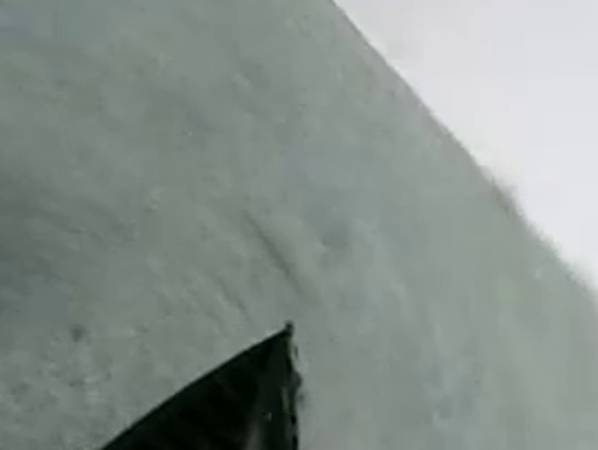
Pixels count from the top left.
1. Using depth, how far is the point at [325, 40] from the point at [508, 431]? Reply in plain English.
Measured point to point, the point at [325, 40] and the point at [508, 431] are 176 millimeters apart.
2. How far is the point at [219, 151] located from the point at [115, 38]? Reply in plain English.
distance from the point at [219, 151] to the point at [115, 38] is roughly 48 millimeters
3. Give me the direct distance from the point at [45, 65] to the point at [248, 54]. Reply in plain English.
The actual distance between the point at [45, 65] and the point at [248, 54] is close to 94 millimeters.
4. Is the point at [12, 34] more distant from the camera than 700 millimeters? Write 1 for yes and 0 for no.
0
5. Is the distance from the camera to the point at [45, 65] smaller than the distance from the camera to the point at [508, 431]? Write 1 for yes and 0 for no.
1
